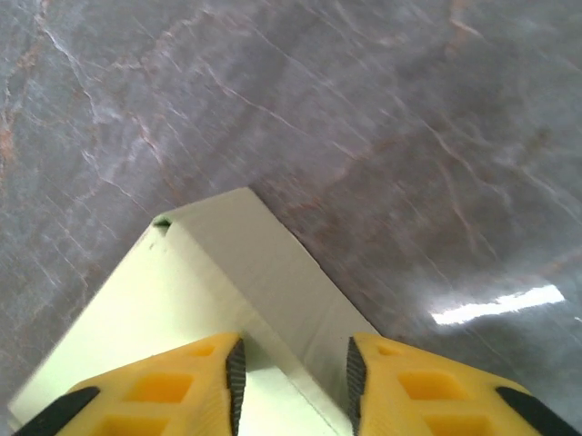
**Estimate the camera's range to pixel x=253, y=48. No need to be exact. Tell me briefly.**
The depth at pixel x=253, y=48 is 4 inches.

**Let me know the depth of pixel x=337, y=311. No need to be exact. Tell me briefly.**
In camera coordinates, pixel x=337, y=311 has a depth of 4 inches.

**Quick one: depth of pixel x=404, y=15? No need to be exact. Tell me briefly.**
Pixel x=404, y=15 lies at roughly 4 inches from the camera.

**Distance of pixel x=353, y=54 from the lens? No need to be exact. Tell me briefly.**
The distance from the camera to pixel x=353, y=54 is 4 inches.

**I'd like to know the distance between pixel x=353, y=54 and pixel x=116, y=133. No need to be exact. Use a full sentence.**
The vector from pixel x=353, y=54 to pixel x=116, y=133 has a length of 4 inches.

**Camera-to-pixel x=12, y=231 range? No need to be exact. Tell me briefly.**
Pixel x=12, y=231 appears at a camera distance of 7 inches.

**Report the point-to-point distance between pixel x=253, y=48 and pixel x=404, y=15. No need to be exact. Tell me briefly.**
The estimated distance from pixel x=404, y=15 to pixel x=253, y=48 is 2 inches.

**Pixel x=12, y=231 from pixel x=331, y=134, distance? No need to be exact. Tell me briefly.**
Going straight from pixel x=12, y=231 to pixel x=331, y=134 covers 7 inches.

